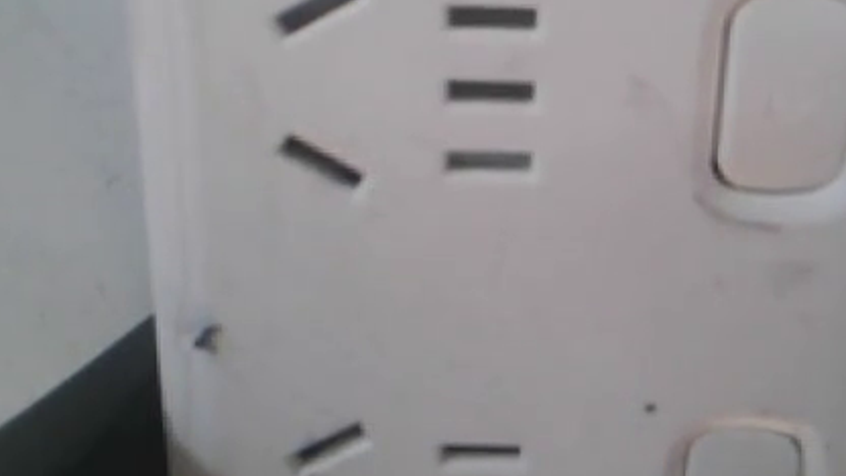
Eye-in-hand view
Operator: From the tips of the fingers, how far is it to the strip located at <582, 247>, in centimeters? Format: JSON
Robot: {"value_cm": 4.9}
